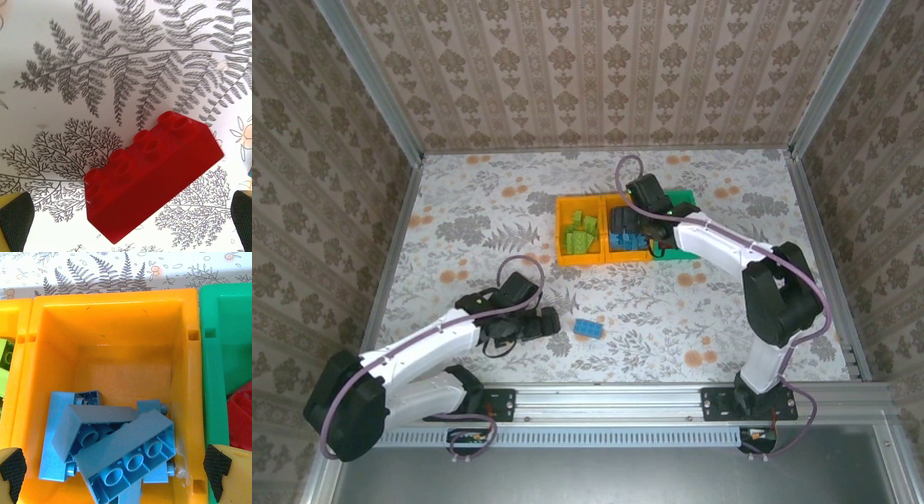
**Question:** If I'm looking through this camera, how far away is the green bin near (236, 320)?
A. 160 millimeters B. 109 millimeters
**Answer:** A

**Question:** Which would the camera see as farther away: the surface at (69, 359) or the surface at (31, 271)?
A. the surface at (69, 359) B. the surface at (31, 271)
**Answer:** B

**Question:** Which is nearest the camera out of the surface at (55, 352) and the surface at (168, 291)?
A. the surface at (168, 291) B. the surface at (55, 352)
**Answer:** A

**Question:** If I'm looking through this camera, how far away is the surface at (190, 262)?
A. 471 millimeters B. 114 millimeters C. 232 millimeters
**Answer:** C

